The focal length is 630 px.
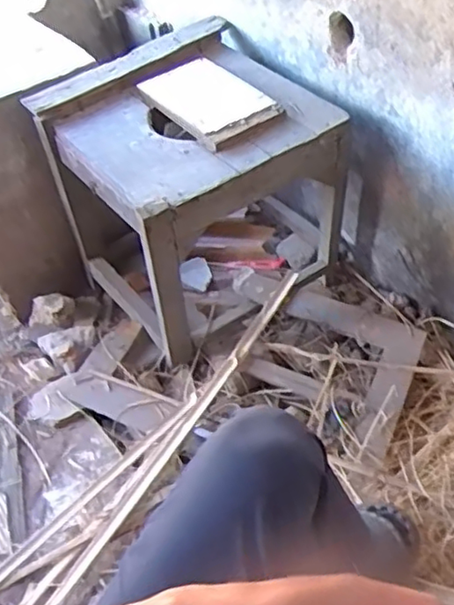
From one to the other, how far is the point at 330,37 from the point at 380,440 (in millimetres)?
712

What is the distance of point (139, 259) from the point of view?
1401 millimetres

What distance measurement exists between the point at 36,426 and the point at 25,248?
14.88 inches

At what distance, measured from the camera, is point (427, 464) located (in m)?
1.05

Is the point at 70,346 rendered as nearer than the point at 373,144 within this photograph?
No

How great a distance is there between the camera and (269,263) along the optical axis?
56.09 inches

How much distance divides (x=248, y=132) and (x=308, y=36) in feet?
0.78

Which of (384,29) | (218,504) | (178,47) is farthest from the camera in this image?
(178,47)

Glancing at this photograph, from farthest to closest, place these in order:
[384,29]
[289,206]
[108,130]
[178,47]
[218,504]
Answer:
[289,206] → [178,47] → [108,130] → [384,29] → [218,504]

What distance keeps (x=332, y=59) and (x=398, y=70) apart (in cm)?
15.9

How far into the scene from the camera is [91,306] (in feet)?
4.63

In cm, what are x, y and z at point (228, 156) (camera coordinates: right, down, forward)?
(0.2, -24.1, 102.3)

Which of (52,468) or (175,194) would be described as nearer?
(175,194)

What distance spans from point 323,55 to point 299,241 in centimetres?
45.3

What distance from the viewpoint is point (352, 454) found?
42.69 inches

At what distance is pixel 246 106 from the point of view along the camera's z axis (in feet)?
3.55

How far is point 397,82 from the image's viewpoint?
100.1 cm

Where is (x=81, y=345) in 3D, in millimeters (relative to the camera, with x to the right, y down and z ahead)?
(-281, 81, 1251)

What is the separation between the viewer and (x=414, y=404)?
1135mm

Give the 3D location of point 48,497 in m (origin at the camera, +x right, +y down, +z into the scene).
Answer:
(-0.295, 0.322, 1.095)

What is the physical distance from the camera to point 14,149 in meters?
1.15

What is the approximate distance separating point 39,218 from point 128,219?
330 mm

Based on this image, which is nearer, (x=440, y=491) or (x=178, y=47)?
(x=440, y=491)
